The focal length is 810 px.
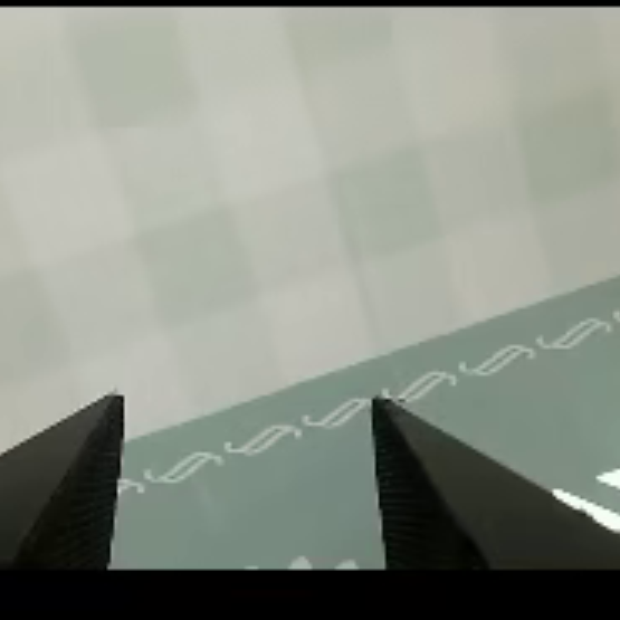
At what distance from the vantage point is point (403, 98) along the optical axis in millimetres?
310

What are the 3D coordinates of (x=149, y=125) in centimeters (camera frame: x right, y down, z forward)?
(-6.0, -6.8, 29.5)

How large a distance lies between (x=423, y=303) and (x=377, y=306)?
0.020 meters

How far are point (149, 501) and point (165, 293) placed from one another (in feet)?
0.293

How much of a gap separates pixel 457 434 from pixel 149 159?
0.174 metres

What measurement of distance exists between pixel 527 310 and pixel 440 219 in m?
0.056

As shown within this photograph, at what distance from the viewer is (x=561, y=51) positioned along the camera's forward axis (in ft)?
1.037

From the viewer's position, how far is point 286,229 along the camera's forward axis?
0.315 m

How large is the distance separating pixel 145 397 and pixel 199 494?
4.9cm

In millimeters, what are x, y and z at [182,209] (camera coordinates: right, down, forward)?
(-49, -38, 305)

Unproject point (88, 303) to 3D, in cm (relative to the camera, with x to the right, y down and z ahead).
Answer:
(-8.6, -0.3, 30.8)

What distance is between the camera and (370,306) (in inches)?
12.97

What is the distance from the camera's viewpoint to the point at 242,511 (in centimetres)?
34.2

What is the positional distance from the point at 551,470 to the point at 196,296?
0.176m

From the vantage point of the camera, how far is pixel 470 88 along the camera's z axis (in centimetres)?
31.4

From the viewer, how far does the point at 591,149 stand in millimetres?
329

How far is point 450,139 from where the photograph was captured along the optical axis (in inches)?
12.49

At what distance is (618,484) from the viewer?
37.2 cm
